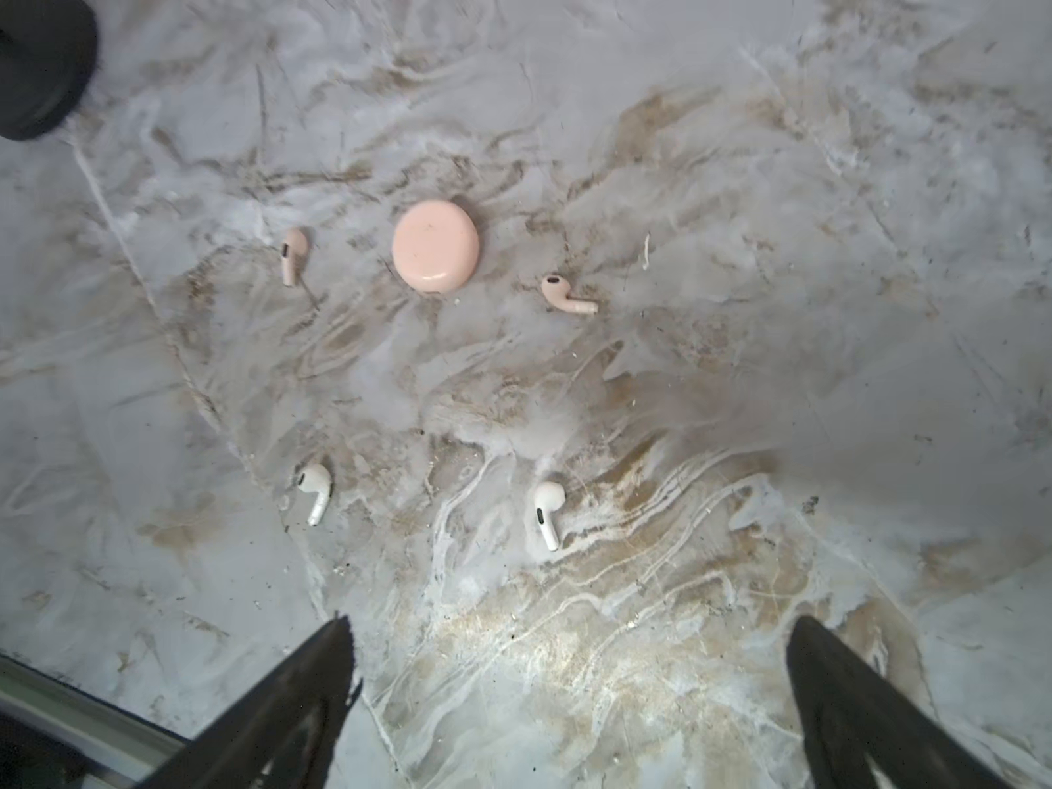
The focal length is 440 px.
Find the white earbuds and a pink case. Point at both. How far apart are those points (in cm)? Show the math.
White earbuds: pixel (547, 509), depth ≈ 23.0 cm
Pink case: pixel (436, 245), depth ≈ 24.2 cm
Offset across the image ≈ 14.5 cm
Depth offset = 24.2 - 23.0 = 1.2 cm
Total distance = √(offset across the image² + depth offset²) = √(14.5² + 1.2²) = 14.5 cm
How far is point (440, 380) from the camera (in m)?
0.254
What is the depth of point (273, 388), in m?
0.273
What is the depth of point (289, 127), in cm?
29.3
